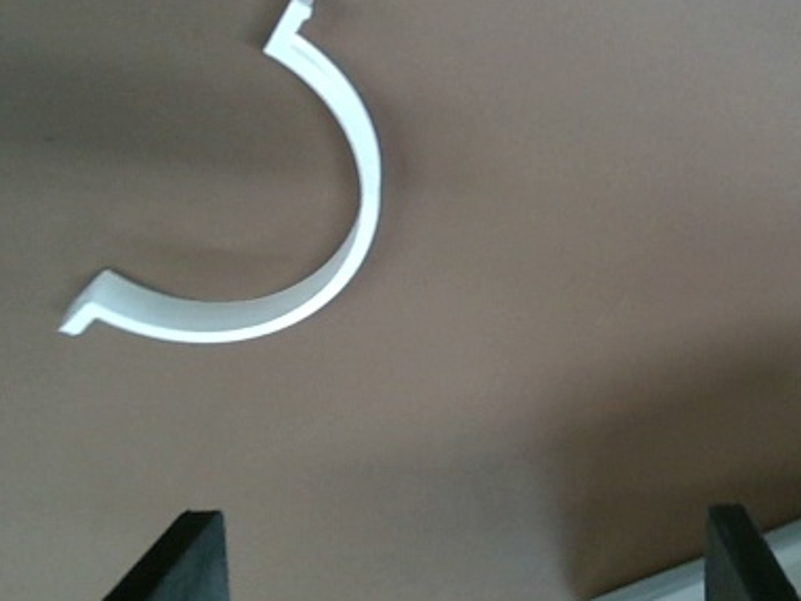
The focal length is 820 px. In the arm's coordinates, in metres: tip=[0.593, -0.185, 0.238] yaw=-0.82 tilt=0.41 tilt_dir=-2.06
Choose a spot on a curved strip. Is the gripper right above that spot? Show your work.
Curved strip: pixel (116, 301)
Going straight down, the gripper lands at: (423, 116)
Offset right in the image ≈ -0.152 m
Offset up in the image ≈ -0.076 m
Image right, in the arm's axes = (cos(yaw), sin(yaw)) = (cos(-0.82), sin(-0.82)) = (0.682, -0.731)
Image up, in the arm's axes = (-sin(yaw), cos(yaw)) = (0.731, 0.682)
Move = offset right × image right + offset up × image up = -0.152 × (0.682, -0.731) + (-0.076) × (0.731, 0.682) = (-0.159, 0.059) m
Goal = tip + move = (0.593, -0.185) + (-0.159, 0.059) = (0.434, -0.126) m
Length of the move = √((-0.159)² + 0.059²) = 0.170 m
Lined up (within 0.02 m)? 0.170 ≥ 0.02, so no
